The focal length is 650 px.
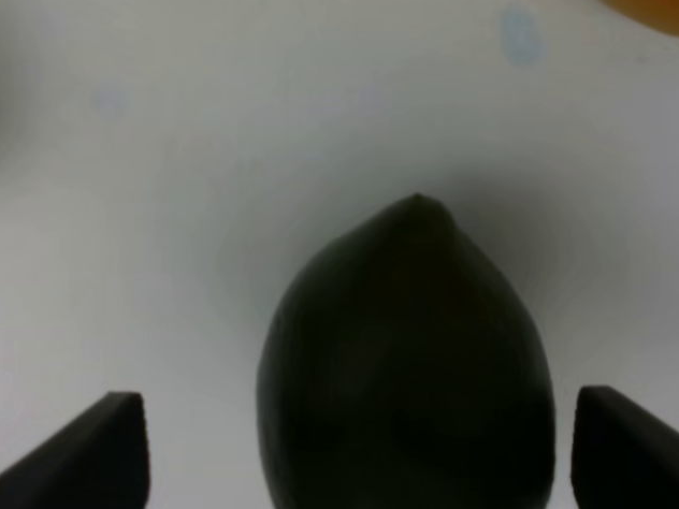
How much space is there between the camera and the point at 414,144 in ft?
0.546

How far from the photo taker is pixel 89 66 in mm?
162

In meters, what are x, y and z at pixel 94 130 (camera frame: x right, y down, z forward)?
(-0.062, -0.031, 0.166)

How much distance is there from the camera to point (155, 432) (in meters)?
0.190

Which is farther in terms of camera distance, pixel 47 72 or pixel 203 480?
pixel 203 480

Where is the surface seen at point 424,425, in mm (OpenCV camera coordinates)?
(16, 33, 125)

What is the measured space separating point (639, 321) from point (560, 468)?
5.2 centimetres

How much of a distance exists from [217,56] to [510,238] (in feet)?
0.288

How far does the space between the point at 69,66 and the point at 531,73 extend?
0.113 m

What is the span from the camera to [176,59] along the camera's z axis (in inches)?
6.38

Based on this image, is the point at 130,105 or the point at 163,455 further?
the point at 163,455

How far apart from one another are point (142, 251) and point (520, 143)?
10.2cm

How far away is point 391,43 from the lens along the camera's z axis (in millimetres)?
160

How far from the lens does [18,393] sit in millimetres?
186

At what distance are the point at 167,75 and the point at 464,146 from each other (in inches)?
3.00

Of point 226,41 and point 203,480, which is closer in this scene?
point 226,41

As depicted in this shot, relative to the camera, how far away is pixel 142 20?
0.160m

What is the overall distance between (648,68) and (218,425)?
14.8cm

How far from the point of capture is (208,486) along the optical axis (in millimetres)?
196

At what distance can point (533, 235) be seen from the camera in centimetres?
17.2

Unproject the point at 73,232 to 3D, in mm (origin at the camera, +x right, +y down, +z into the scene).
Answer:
(-70, -6, 173)
